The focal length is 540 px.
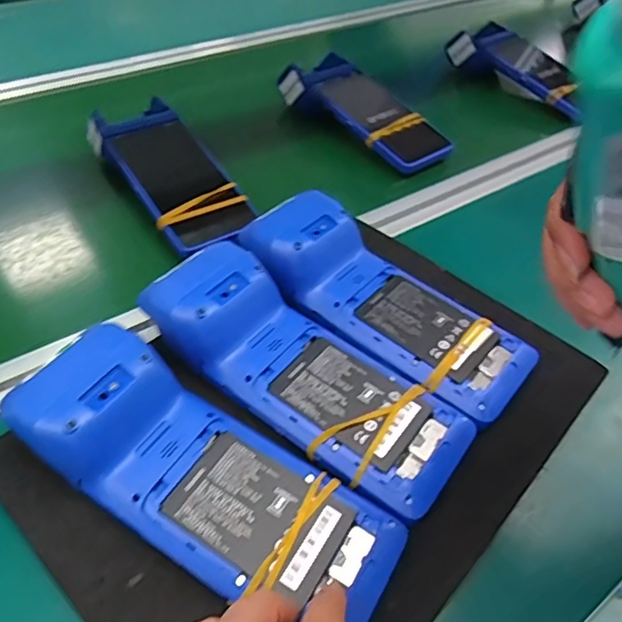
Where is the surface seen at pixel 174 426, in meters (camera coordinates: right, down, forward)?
(-0.079, 0.067, 0.316)

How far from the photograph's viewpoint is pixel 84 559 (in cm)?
28.8

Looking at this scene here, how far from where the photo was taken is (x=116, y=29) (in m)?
1.036

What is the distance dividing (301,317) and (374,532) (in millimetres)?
151

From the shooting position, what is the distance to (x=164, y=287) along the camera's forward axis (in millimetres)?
356

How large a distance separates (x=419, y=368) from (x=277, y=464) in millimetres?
115

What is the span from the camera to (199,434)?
31.5 cm

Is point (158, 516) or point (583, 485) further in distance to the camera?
point (583, 485)

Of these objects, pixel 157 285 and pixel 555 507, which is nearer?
pixel 157 285

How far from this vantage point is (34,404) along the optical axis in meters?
0.289

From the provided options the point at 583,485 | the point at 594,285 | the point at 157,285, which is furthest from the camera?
the point at 583,485

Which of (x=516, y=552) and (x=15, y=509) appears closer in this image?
(x=15, y=509)

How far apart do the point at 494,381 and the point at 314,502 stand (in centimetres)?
14.7

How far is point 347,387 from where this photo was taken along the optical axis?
0.345m

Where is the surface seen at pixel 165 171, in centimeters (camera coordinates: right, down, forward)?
(-24.6, -23.5, 92.2)

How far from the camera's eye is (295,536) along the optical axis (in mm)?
281

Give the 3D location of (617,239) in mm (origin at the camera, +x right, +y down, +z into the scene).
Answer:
(101, -24, 179)

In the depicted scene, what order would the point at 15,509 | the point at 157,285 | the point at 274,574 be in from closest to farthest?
the point at 274,574 < the point at 15,509 < the point at 157,285

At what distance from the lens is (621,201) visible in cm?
16.0

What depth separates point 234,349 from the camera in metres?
0.355

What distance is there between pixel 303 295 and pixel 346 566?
0.624 ft

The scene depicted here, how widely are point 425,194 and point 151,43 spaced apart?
80.2 cm

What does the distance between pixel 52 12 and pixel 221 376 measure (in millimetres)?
941
